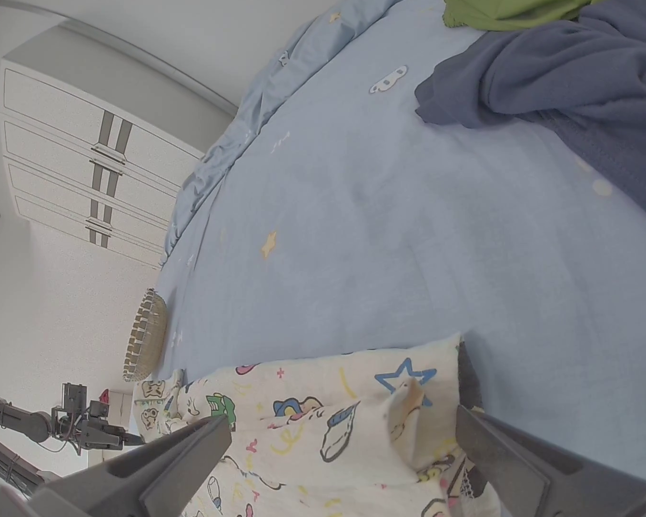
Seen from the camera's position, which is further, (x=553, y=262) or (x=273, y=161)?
(x=273, y=161)

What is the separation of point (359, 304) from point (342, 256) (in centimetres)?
4.4

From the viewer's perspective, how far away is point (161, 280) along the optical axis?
1052mm

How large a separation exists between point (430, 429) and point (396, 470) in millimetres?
22

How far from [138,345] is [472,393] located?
2.142 feet

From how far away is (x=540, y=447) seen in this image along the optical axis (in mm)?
40

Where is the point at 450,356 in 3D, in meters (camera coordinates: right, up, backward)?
(0.052, -0.039, -0.087)

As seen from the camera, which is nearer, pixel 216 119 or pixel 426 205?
pixel 426 205

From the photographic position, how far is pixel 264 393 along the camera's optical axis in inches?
6.61

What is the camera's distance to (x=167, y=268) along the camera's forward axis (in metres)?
1.019

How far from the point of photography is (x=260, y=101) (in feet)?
1.994

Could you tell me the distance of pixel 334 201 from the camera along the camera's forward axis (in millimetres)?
221

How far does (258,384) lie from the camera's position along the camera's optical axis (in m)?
0.175

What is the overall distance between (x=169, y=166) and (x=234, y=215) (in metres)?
1.248

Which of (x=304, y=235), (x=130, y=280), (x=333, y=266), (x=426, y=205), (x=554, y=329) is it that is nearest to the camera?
(x=554, y=329)

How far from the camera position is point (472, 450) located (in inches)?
2.40

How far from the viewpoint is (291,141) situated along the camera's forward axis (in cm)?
38.6

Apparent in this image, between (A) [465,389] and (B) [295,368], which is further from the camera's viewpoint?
(B) [295,368]

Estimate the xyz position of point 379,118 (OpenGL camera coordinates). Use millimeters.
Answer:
(54, 139, -227)

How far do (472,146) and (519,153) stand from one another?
3.1 centimetres

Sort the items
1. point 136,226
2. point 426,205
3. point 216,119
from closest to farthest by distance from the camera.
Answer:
1. point 426,205
2. point 216,119
3. point 136,226

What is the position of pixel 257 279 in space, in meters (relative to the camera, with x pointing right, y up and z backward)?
(-0.075, -0.023, -0.274)

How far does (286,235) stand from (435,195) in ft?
0.531
